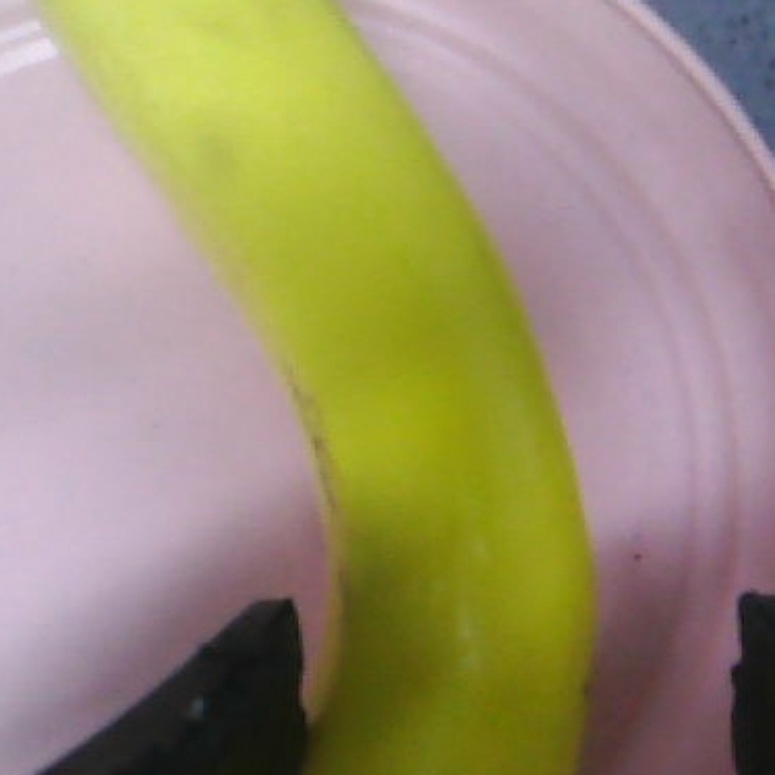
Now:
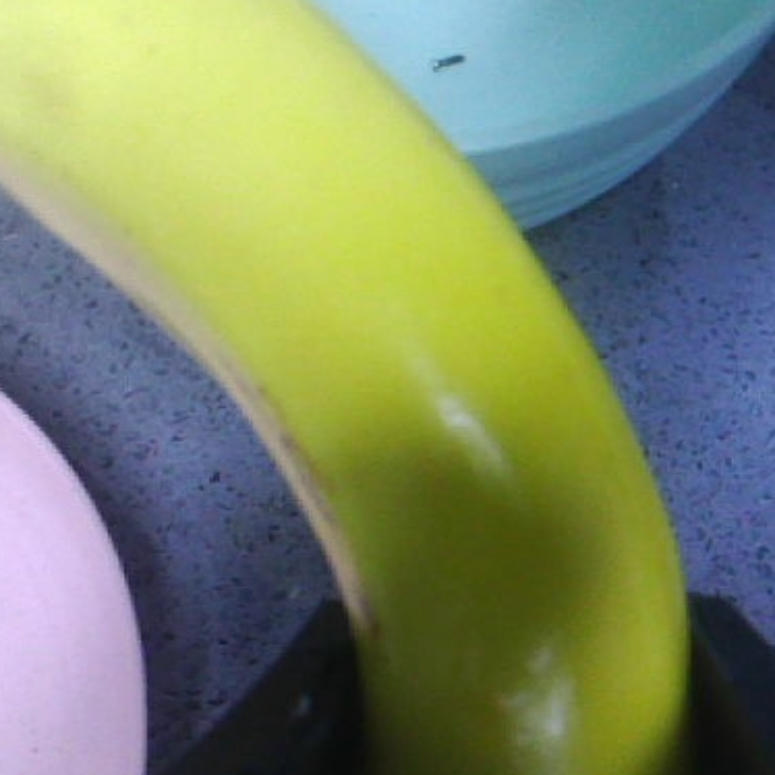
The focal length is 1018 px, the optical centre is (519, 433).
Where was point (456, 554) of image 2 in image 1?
moved
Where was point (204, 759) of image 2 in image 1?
on the gripper
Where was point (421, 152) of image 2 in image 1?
moved
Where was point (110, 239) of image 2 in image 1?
moved
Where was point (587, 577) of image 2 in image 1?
moved
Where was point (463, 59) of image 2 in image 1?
out of view
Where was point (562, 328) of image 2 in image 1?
moved
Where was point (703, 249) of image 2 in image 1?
out of view
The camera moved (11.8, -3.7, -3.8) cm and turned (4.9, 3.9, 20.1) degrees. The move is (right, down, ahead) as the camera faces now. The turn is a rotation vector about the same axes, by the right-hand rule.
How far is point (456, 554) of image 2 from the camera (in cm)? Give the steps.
In image 1: it moved, so can't triangulate
Depth ≈ 9.2 cm
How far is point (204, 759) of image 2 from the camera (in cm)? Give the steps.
In image 1: it moves with the camera, so can't triangulate
Depth ≈ 8.3 cm
